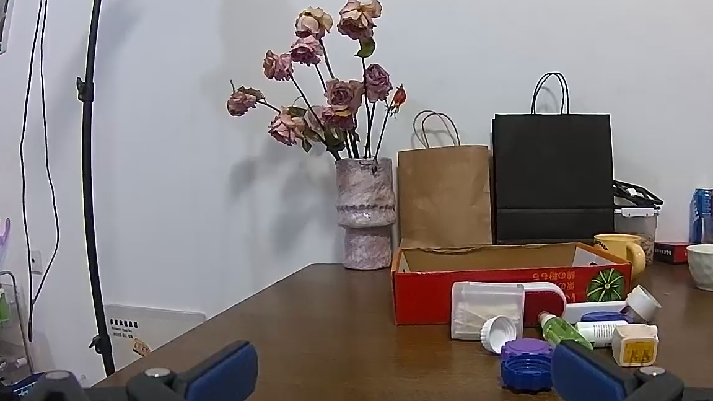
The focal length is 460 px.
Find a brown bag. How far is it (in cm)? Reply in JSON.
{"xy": [444, 184], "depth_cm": 100.4}
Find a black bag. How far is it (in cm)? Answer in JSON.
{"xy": [554, 173], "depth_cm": 91.8}
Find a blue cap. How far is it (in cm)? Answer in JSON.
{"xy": [523, 372], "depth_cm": 38.1}
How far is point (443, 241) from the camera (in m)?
1.00
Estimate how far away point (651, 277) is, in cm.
79.6
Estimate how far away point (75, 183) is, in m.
1.23
